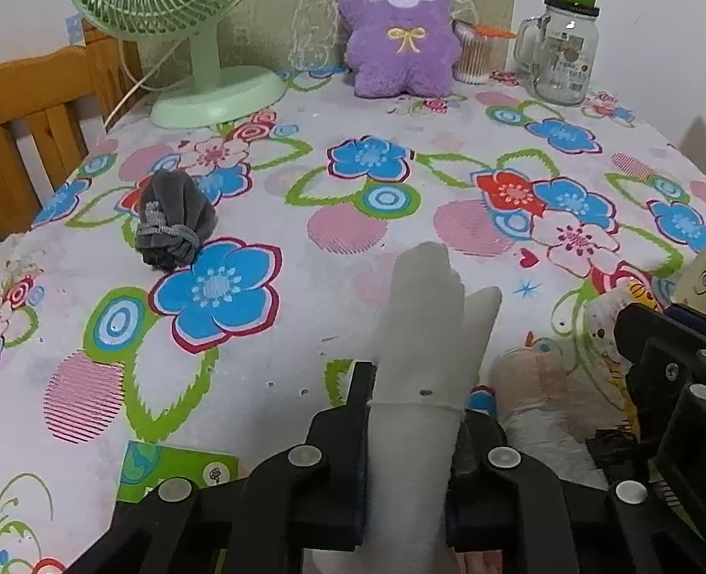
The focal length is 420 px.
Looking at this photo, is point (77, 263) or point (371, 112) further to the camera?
point (371, 112)

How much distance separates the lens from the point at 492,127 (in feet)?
1.295

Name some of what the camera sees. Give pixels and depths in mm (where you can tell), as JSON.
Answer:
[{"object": "floral table", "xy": [326, 226], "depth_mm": 282}, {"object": "glass mug jar", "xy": [562, 55]}, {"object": "white folded cloth", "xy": [436, 309]}, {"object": "purple plush", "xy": [399, 24], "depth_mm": 406}, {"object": "grey rolled sock", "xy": [171, 220], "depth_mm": 238}, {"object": "cotton-swab tub", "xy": [473, 58], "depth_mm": 473}]

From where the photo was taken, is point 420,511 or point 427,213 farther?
point 427,213

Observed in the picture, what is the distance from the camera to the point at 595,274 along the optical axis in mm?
240

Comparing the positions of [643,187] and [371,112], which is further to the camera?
[371,112]

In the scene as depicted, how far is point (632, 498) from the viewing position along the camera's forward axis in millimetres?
57

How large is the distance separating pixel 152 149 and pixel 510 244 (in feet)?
1.161

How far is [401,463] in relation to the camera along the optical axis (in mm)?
76

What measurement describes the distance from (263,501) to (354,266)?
195 mm

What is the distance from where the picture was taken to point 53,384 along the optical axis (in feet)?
0.637

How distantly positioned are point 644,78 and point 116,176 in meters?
0.807

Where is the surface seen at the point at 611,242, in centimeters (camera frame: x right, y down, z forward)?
(18.5, -3.1, 26.2)

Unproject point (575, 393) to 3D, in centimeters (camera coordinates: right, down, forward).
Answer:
(10.8, 5.4, 18.3)

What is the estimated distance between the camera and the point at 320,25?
19.95 inches

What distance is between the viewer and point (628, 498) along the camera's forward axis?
58 mm

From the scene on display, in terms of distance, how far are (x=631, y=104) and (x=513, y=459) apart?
2.553 ft

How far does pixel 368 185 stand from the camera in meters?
0.317
